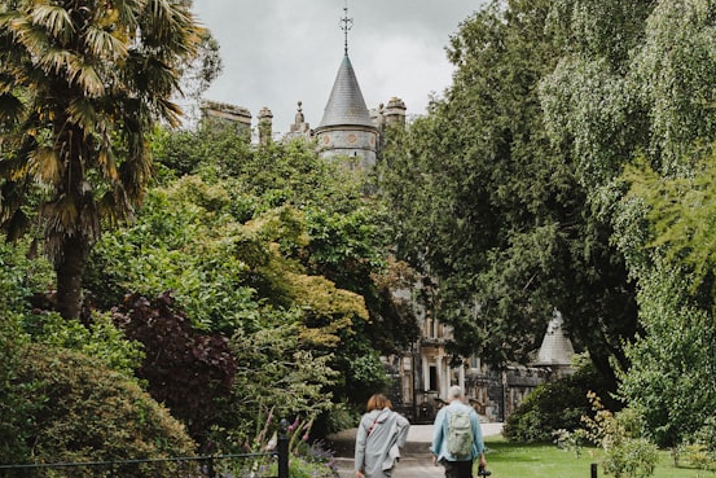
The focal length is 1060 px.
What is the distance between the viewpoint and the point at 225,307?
21.5 meters

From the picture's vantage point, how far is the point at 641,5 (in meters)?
23.4

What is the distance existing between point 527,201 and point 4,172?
684 inches

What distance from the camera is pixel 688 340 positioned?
23466mm

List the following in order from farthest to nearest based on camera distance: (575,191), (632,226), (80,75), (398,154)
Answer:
(398,154), (575,191), (632,226), (80,75)

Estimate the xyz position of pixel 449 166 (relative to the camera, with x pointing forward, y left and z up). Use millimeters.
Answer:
(33572, -2898, 2295)

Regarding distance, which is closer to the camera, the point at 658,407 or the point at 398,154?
the point at 658,407

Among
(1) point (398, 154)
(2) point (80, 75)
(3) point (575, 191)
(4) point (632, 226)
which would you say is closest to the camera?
(2) point (80, 75)

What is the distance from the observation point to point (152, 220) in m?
23.2

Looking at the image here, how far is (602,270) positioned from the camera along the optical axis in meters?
30.6

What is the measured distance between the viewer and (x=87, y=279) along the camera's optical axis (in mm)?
20146

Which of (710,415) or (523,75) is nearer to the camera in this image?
(710,415)

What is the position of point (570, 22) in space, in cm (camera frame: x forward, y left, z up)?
(2628, -528, 538)

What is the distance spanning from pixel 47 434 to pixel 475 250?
21125mm

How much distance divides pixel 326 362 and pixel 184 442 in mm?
13417

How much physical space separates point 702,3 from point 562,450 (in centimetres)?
1374

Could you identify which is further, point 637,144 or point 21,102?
point 637,144

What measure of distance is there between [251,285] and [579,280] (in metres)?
10.1

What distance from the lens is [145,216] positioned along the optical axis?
76.4ft

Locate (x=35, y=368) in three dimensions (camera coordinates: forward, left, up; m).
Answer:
(14.04, 4.23, -1.69)

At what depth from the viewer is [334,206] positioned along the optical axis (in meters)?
36.4

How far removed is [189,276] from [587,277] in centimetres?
1376

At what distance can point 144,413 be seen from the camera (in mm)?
14773
